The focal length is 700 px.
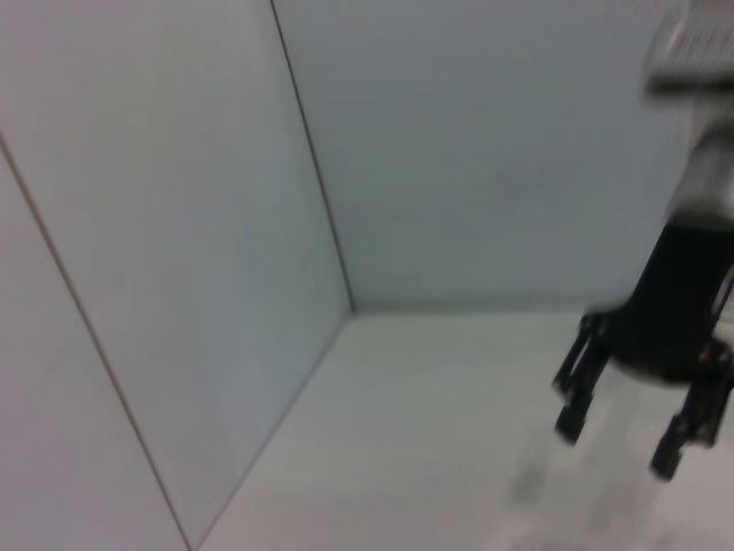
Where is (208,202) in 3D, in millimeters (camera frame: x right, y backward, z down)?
(-132, -610, -68)

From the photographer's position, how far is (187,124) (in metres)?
0.588

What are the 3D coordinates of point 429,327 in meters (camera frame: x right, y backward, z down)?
(0.084, -0.841, 0.058)

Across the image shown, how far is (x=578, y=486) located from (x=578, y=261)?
28.1 centimetres

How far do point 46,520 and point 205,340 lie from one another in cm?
19.7

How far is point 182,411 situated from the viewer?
0.573 metres

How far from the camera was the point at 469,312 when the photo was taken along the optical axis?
0.850 meters

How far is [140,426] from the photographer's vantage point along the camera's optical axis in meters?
0.527

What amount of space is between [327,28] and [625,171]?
1.096ft

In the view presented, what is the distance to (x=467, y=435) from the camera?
0.655 meters

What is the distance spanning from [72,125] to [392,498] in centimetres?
38.9

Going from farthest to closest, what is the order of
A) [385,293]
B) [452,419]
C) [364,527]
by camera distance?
[385,293]
[452,419]
[364,527]

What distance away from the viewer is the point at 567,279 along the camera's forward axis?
78.6 cm

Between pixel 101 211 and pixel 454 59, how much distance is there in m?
0.378

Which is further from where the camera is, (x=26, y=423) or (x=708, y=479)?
(x=708, y=479)

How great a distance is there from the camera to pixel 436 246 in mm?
817

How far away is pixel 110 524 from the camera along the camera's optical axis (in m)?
0.498

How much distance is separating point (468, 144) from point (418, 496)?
1.182 feet

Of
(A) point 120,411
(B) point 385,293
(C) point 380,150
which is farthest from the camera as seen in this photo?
(B) point 385,293

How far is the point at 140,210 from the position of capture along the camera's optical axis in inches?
20.80

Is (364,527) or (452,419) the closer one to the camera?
(364,527)

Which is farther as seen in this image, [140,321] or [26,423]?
[140,321]

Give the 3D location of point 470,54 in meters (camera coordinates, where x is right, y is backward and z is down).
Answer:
(0.108, -0.683, -0.219)
